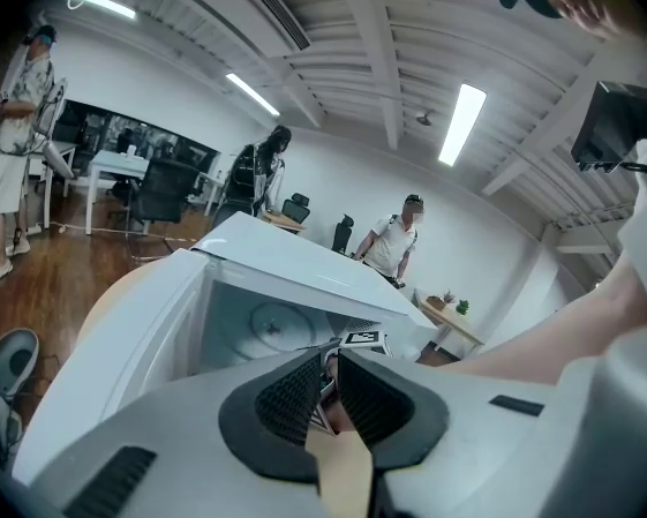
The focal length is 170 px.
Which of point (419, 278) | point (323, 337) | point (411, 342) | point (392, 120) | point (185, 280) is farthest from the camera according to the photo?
point (419, 278)

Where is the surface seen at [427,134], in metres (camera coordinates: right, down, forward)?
(1.584, -1.959, 2.135)

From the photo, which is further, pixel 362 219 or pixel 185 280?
pixel 362 219

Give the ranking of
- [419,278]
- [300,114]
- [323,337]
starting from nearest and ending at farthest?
[323,337] → [419,278] → [300,114]

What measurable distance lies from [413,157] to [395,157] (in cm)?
31.6

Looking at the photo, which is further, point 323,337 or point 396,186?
point 396,186

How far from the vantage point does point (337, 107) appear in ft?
8.760

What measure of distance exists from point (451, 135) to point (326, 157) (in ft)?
7.827

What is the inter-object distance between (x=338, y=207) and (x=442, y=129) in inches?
82.26

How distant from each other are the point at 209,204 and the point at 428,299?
4.211 m

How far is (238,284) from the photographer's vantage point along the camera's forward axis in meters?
0.198

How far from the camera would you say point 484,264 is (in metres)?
2.185

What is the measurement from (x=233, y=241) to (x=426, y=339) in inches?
15.88

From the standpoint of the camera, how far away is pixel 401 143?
257.6 cm

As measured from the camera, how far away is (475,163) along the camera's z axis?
6.501ft

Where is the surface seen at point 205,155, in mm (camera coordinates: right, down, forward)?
(-2631, -2322, 3191)

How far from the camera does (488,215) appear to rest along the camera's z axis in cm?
210.3

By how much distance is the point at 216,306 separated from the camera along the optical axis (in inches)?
14.75

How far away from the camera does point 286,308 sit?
1.669ft

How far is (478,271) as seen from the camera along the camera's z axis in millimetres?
2240

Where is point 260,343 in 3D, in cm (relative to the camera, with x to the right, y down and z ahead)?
(-14.4, 18.8, 35.8)

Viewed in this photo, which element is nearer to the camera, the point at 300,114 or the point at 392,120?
the point at 392,120

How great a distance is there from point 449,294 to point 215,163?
17.533 ft
